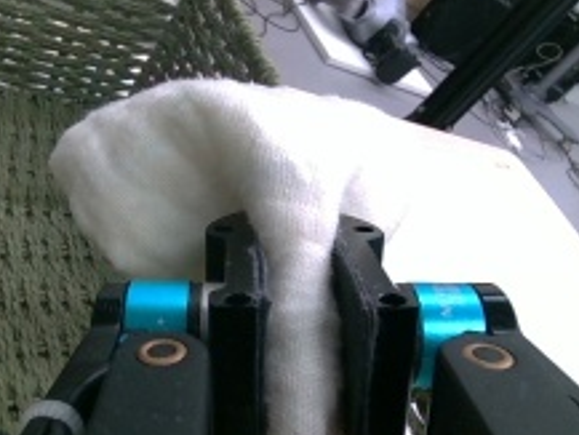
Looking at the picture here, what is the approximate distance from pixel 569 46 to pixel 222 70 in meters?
3.938

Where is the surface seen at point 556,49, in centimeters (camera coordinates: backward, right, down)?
(-371.8, 161.0, -102.2)

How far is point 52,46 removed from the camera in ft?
0.993

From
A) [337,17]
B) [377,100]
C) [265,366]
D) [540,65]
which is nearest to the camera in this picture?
[265,366]

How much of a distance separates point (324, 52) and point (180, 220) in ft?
7.861

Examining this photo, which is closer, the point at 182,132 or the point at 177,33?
the point at 182,132

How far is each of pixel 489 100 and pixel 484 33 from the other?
16.26 inches

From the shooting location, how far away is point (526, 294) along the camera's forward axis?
0.554m

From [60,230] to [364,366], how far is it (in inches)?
8.97

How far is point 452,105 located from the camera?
5.295 ft

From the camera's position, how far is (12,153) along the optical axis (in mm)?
286

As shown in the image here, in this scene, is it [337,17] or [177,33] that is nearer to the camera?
[177,33]

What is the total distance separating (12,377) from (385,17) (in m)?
2.629

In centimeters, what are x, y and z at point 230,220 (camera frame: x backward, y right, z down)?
(-11.2, -1.2, 0.1)

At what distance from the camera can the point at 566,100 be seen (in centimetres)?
438.1

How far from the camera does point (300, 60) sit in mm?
2277

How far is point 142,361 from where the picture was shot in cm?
6.7

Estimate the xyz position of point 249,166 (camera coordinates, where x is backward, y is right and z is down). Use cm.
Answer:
(-11.1, -0.8, -1.0)

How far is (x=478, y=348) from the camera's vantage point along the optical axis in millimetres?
73

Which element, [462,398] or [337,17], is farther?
[337,17]

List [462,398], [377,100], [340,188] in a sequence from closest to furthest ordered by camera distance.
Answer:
[462,398] < [340,188] < [377,100]

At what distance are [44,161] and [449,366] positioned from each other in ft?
0.899

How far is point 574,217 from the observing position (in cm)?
302.7
